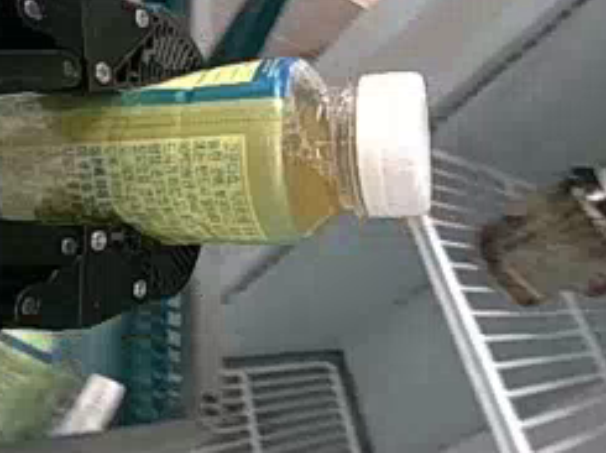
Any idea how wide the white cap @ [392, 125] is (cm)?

1.9 centimetres.

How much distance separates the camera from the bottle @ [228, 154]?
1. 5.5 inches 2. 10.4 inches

1

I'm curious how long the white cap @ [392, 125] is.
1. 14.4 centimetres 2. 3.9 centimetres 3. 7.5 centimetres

2

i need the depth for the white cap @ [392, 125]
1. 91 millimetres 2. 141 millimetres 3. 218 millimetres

2

